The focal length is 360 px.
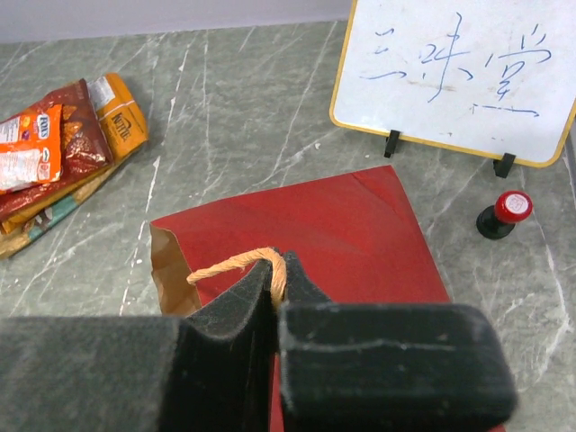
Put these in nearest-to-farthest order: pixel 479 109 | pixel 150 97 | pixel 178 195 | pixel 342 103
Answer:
pixel 479 109
pixel 342 103
pixel 178 195
pixel 150 97

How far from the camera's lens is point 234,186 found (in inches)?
21.21

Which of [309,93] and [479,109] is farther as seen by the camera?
[309,93]

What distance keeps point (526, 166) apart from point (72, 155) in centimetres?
65.2

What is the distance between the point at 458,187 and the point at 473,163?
44mm

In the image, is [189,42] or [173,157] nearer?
[173,157]

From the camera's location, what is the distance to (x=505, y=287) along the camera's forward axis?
42.8 cm

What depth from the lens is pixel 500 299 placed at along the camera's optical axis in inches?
16.69

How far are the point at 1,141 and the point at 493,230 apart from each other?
0.71 meters

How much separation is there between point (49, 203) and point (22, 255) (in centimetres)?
9.3

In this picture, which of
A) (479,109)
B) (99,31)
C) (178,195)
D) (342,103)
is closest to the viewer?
(479,109)

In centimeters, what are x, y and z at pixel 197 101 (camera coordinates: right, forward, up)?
(-16.7, 60.6, 19.3)

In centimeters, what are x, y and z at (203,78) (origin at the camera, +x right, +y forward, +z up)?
(-16.0, 62.2, 23.8)

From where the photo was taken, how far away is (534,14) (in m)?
0.42

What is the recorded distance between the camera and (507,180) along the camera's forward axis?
47.3 centimetres

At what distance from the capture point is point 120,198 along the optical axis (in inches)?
22.16

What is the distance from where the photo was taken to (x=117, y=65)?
0.67 metres

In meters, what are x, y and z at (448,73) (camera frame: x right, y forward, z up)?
(0.201, 0.458, 0.183)

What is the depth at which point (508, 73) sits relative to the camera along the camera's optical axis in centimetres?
43.7

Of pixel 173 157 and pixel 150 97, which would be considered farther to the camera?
pixel 150 97

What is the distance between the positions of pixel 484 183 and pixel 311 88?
0.30m

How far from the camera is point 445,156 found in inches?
19.65

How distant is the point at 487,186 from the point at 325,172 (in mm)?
221
